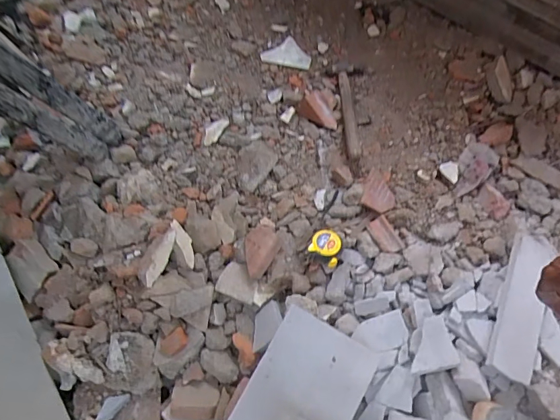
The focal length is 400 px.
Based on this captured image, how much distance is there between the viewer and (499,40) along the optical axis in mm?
1222

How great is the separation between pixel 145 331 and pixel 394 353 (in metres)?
0.542

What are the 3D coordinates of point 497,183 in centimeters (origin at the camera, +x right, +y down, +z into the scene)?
(56.7, -6.9, 105.8)

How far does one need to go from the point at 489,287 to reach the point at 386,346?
0.272 m

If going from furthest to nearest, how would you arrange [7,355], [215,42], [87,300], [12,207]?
[215,42] > [12,207] > [87,300] > [7,355]

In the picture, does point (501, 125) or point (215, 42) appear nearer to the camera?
point (501, 125)

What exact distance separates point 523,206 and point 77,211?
115.2 cm

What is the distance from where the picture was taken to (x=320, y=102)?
1109 millimetres

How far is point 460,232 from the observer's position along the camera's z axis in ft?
3.238

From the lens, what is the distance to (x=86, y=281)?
100.0 centimetres

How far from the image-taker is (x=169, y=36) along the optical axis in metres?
1.317

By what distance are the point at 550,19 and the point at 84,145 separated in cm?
130.6

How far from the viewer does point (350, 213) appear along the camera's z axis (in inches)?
39.66

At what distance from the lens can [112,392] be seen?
0.919 metres

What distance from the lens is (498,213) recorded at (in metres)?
1.019

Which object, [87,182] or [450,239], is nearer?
[450,239]

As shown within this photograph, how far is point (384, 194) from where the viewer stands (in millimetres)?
1023

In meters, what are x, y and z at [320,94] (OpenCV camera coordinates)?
(0.111, -0.321, 1.125)

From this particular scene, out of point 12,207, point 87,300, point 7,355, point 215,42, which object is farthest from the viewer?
point 215,42

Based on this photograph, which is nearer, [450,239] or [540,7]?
[450,239]

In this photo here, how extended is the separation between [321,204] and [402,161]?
26.0 centimetres

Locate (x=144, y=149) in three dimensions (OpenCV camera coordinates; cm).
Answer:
(-38.1, -16.9, 113.8)

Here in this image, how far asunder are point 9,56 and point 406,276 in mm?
955
